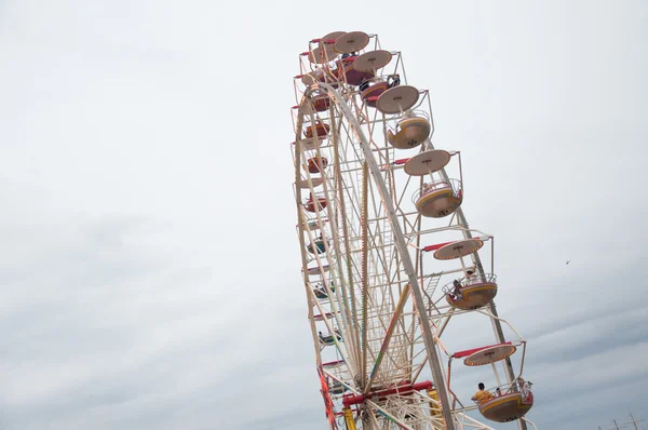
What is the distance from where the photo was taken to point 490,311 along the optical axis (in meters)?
15.8

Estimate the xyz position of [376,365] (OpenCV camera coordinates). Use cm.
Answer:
(142, 407, 1616)

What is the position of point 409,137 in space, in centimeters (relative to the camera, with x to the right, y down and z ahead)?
(241, -217, 1678)

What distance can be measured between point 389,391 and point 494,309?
205 inches

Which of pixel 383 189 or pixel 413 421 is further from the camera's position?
pixel 413 421

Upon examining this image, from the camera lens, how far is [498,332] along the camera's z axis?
1692cm

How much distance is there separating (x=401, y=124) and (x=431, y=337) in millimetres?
6683

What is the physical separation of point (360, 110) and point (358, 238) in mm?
4347

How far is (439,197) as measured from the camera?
15.2 metres

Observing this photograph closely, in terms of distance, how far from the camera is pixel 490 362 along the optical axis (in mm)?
13781

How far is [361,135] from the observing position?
46.5 ft

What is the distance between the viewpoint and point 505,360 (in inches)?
640

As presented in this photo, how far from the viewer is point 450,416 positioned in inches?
479

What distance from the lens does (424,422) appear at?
1838 cm

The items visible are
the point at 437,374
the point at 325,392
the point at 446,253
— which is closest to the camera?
the point at 437,374

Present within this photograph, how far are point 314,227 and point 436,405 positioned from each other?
1185cm

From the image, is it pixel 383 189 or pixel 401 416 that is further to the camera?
pixel 401 416

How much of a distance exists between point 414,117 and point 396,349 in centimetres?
885

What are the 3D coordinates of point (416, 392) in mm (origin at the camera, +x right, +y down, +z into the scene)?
(3074, 5915, 19891)

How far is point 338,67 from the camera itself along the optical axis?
70.5 ft

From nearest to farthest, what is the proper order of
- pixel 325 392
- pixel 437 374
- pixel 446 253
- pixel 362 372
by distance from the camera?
1. pixel 437 374
2. pixel 446 253
3. pixel 362 372
4. pixel 325 392

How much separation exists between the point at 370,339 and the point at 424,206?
5714mm

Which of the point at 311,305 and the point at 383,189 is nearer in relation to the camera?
the point at 383,189
